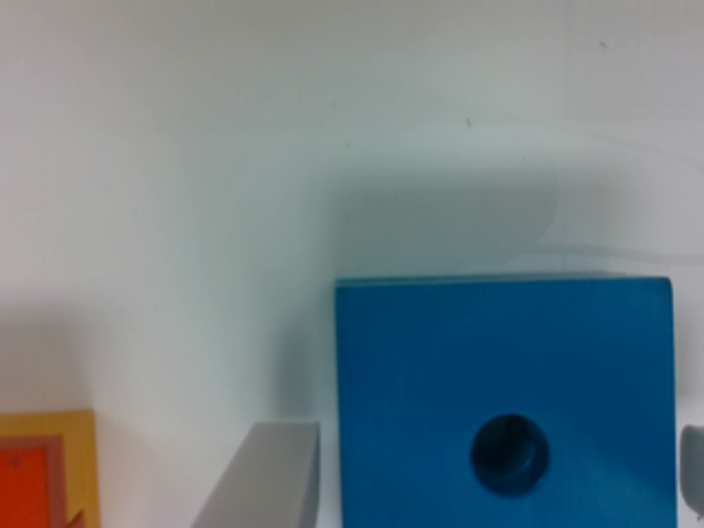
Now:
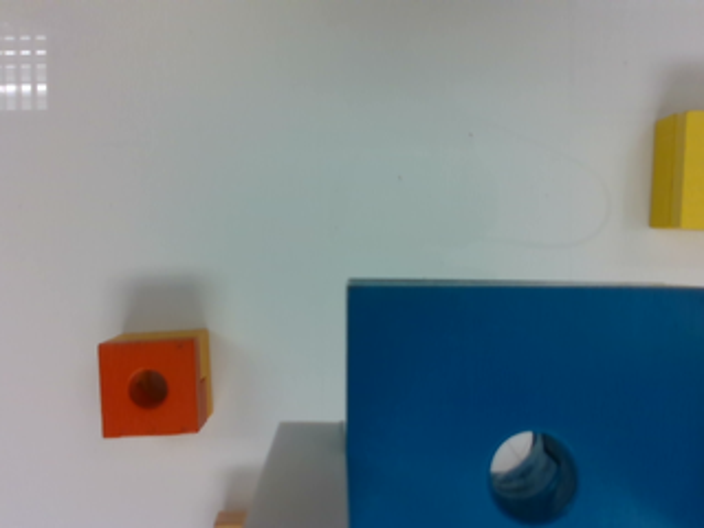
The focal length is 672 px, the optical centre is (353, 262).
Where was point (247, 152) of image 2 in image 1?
[175, 66]
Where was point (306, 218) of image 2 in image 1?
[290, 197]
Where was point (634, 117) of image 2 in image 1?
out of view
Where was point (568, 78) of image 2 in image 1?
out of view
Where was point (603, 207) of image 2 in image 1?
out of view
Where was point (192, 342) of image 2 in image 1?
[44, 450]
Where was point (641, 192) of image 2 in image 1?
out of view
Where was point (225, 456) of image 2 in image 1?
out of view
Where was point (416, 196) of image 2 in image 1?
[499, 158]
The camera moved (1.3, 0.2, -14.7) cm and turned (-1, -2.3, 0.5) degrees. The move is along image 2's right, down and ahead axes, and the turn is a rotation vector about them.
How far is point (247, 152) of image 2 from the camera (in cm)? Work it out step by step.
Same point in image 1: (175, 66)
Lens distortion: small
Without the rotation = (175, 66) rotated by (1, 2.3, -0.5) degrees = (201, 57)
Disparity in y = 57 - 152 = -95 px
Pixels from centre = 57 - 262 = -205 px
Depth = (focal length × move down - pixels from centre × move ahead) / disparity = (672 × 0.2 - (-205) × (-14.7)) / (-95) = (134.4 - 3013.5) / (-95) = -2879.1 / (-95) = 30.3 cm
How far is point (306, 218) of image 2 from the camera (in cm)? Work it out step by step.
Same point in image 1: (290, 197)
Lens distortion: small
Without the rotation = (290, 197) rotated by (1, 2.3, -0.5) degrees = (316, 186)
Disparity in y = 186 - 218 = -32 px
Pixels from centre = 186 - 262 = -76 px
Depth = (focal length × move down - pixels from centre × move ahead) / disparity = (672 × 0.2 - (-76) × (-14.7)) / (-32) = (134.4 - 1117.2) / (-32) = -982.8 / (-32) = 30.7 cm
